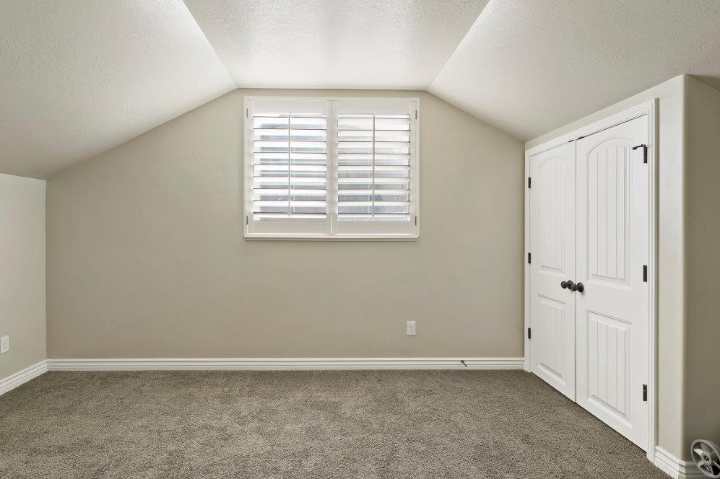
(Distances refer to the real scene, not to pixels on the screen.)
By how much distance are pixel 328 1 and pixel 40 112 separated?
1.94 metres

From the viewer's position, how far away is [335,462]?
7.84 feet

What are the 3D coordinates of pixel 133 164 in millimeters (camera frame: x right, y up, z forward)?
(-2000, 670, 3729)

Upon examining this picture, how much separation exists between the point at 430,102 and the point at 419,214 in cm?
102

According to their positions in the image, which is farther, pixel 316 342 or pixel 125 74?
pixel 316 342

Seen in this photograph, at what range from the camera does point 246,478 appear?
2217 millimetres

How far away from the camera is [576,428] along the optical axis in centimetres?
287

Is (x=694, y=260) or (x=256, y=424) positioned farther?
(x=256, y=424)

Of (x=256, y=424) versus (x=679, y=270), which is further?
(x=256, y=424)

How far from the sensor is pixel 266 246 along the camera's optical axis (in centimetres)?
384

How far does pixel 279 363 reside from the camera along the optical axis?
12.7 ft

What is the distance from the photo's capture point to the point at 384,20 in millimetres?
2526

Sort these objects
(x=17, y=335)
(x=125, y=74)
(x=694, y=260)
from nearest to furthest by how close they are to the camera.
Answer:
(x=694, y=260) < (x=125, y=74) < (x=17, y=335)

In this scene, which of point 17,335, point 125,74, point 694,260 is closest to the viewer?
point 694,260

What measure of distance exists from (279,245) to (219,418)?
1499 mm

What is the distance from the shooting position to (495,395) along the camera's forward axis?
3.39 m

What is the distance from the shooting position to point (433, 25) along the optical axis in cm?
259

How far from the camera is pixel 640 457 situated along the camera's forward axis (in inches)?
98.9

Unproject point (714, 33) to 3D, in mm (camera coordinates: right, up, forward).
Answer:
(1524, 891, 1904)

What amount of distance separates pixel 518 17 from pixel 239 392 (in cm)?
315

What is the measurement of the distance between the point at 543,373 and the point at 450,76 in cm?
254

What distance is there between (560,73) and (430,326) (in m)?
2.27

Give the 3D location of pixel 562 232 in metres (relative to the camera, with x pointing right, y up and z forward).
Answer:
(1.53, 0.06, 3.36)
